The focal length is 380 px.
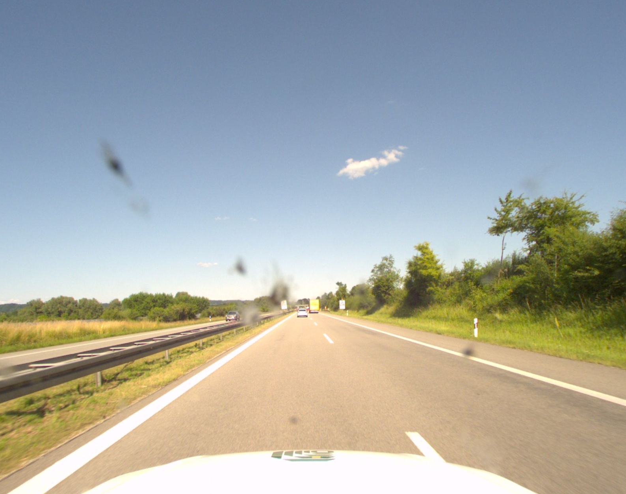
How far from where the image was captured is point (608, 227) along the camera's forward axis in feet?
51.8

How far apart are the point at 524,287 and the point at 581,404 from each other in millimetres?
17406

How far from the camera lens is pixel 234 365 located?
975 centimetres

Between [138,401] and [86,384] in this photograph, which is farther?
[86,384]

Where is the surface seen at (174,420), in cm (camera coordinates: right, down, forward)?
(-194, 238, 494)

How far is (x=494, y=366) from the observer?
9.12m

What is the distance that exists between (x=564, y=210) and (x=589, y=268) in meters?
8.49

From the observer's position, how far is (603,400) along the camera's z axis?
19.3 ft

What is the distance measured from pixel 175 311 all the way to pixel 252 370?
74.1 metres

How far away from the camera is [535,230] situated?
2536 cm

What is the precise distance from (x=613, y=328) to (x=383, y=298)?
158 ft

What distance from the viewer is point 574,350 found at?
1124 centimetres

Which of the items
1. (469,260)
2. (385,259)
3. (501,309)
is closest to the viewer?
(501,309)

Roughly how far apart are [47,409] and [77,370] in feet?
2.52

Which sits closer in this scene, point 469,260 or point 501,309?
point 501,309

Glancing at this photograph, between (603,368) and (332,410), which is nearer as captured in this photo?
(332,410)

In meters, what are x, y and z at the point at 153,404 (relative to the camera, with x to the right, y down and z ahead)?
(-2.57, 2.50, 5.74)

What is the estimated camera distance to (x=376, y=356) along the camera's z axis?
457 inches

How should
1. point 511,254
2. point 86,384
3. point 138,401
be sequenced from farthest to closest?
point 511,254
point 86,384
point 138,401

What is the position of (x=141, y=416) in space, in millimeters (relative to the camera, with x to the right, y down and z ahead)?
(-2461, 2383, 5065)

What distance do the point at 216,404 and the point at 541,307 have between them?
62.0 feet

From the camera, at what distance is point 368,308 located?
6760 centimetres

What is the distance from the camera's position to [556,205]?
82.0 ft
